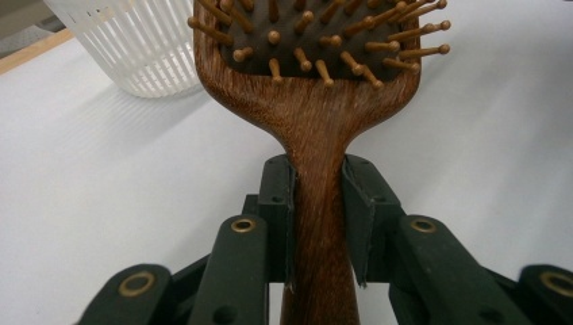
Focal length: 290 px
Camera distance of the spot at pixel 20,225, in metres? Just the number.

0.193

Tell me the distance from the viewpoint to the spot at pixel 162,29. Use metres. Just the number.

0.204

Camera distance of the spot at pixel 442,169, in metres? Just the number.

0.177

What's the 3D distance the spot at pixel 38,42 to the spot at pixel 162,29, in metres? Just the number.

0.320

Which is further into the scene, the spot at pixel 419,198 or the spot at pixel 303,260?

spot at pixel 419,198

